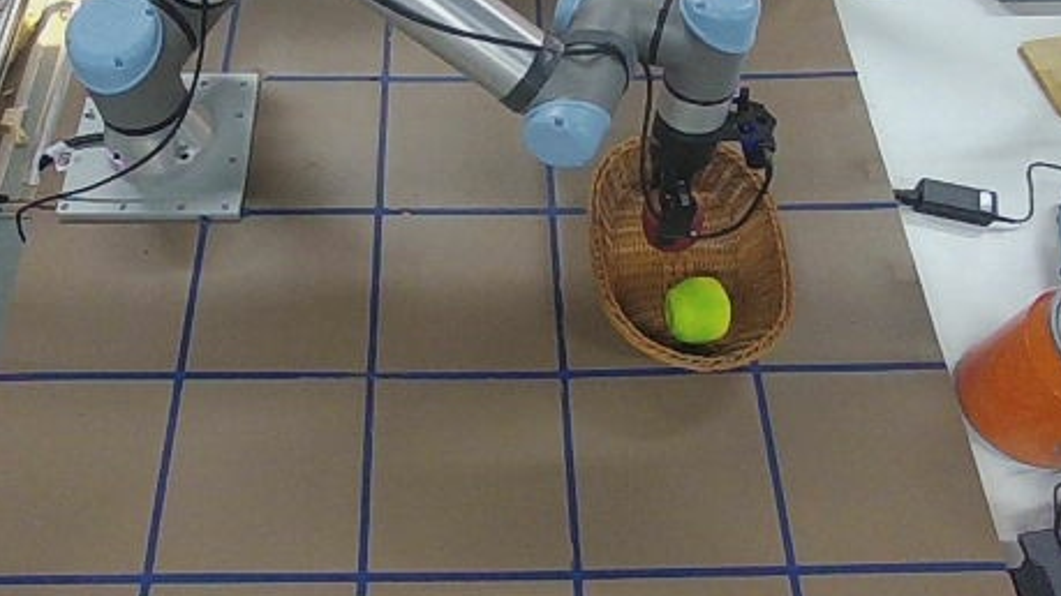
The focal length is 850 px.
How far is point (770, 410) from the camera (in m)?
1.036
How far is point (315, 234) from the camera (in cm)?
116.7
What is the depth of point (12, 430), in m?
1.031
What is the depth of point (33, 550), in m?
0.962
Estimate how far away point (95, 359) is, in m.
1.077
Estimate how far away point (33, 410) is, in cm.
104.1
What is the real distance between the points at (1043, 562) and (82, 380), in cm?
114.3
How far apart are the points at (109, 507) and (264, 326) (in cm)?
27.5
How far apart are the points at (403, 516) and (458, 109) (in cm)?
59.5
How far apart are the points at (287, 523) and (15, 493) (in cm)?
32.4
